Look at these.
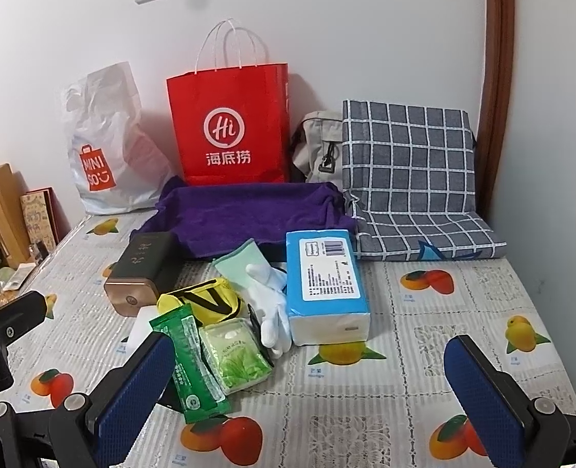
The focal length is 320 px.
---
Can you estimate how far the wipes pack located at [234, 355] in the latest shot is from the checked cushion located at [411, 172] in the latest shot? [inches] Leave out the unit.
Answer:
17.7
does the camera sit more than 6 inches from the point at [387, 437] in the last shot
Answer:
yes
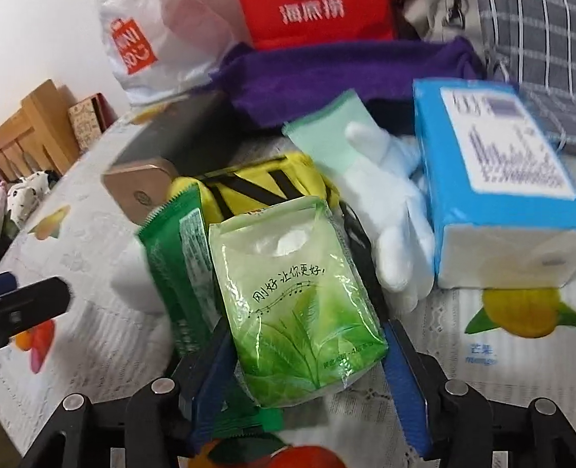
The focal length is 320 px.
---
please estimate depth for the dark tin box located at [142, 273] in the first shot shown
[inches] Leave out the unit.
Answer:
15.1
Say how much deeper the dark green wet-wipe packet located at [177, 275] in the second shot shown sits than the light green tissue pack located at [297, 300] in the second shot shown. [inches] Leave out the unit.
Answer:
1.7
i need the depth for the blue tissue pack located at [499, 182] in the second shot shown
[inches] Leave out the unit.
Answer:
5.1
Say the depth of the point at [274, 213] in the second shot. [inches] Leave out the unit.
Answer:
4.9
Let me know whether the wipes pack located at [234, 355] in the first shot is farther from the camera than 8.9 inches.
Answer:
yes
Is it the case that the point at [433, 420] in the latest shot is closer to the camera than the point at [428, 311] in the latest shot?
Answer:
yes
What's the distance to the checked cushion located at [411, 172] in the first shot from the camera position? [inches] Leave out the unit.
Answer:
21.8
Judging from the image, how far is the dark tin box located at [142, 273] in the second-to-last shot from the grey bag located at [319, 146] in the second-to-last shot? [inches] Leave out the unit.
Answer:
16.5
